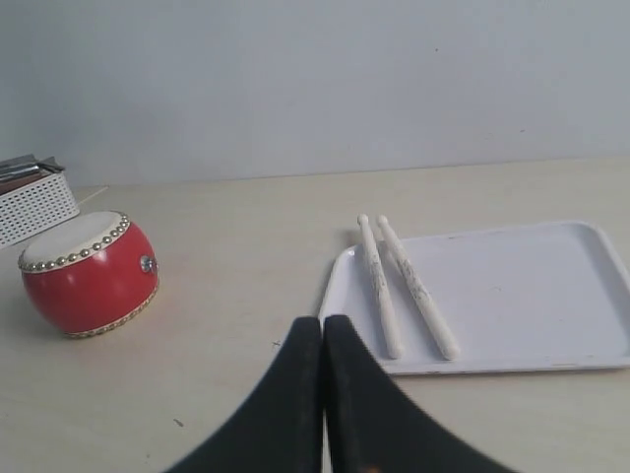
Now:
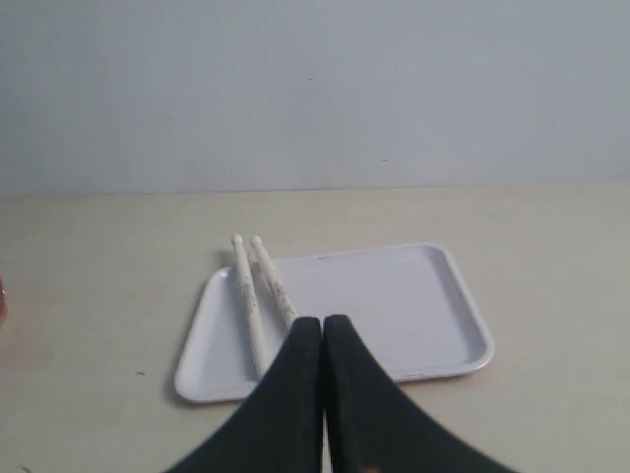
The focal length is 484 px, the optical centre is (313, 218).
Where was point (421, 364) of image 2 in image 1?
[573, 353]
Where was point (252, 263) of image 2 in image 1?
[379, 242]
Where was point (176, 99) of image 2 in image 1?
[302, 81]
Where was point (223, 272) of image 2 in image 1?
[351, 251]
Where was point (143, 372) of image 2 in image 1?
[280, 343]
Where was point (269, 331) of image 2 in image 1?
[399, 310]
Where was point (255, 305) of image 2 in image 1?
[384, 284]
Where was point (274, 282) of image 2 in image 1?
[402, 261]
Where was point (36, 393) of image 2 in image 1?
[188, 357]
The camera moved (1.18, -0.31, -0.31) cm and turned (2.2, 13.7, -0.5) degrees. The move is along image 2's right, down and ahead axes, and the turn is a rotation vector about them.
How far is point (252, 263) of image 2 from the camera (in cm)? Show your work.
In image 1: (379, 242)
Lens distortion: small
With the camera's turn undone = (379, 242) rotated by (-2.2, -13.7, 0.5) degrees = (262, 261)
Disparity in x = 262 - 252 = 10 px
Pixels from centre = 262 - 313 = -51 px
Depth = (focal length * move right - pixels from centre * move ahead) / disparity = (484 * 1.18 - (-51) * (-0.31)) / 10 = (571.12 - 15.81) / 10 = 555.31 / 10 = 55.5 cm
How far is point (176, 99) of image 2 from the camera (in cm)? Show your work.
In image 1: (302, 81)
Lens distortion: small
With the camera's turn undone = (302, 81) rotated by (-2.2, -13.7, 0.5) degrees = (185, 96)
Disparity in x = 185 - 176 = 9 px, too small to triangulate
Depth: about 70.6 cm
